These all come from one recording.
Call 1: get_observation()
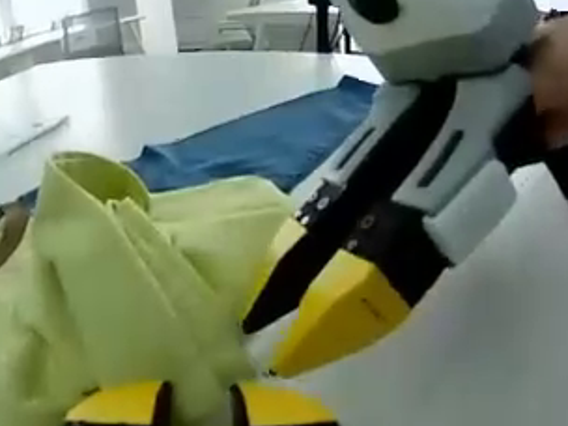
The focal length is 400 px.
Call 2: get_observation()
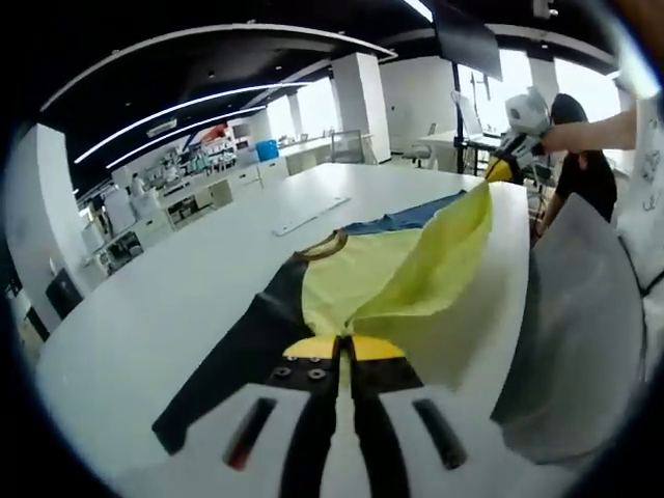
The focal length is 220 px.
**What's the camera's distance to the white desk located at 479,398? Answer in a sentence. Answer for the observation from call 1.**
The image puts the white desk located at 479,398 at a depth of 14.3 centimeters.

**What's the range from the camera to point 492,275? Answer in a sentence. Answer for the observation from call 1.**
The depth of point 492,275 is 20.9 centimeters.

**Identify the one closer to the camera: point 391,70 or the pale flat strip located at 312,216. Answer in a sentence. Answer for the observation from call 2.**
In the depth comparison of point 391,70 and the pale flat strip located at 312,216, the closer one is the pale flat strip located at 312,216.

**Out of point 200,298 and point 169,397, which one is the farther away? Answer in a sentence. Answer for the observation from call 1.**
Given point 200,298 and point 169,397, the farther one from the lens is point 200,298.

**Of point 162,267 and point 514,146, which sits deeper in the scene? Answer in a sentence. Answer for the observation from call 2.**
Checking point 162,267 against point 514,146, the farther from the camera turns out to be point 162,267.

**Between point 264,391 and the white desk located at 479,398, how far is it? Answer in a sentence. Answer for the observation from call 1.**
The vector from the white desk located at 479,398 to point 264,391 has a length of 10.2 centimeters.

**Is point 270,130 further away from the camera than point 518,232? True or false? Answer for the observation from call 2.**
true

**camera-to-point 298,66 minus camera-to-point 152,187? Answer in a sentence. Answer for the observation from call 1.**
How much farther point 298,66 is than point 152,187 from the camera: 36.5 centimeters.

